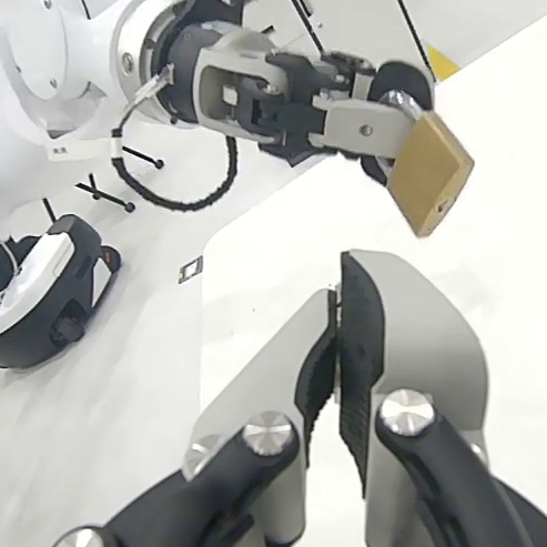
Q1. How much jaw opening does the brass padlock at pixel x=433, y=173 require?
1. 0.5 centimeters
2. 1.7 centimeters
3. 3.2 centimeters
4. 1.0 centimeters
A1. 3

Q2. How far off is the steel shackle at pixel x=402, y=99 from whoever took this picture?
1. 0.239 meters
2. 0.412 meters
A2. 1

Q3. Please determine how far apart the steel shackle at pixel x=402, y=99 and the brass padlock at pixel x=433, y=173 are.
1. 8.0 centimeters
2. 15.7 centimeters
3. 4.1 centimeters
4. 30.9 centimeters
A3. 3

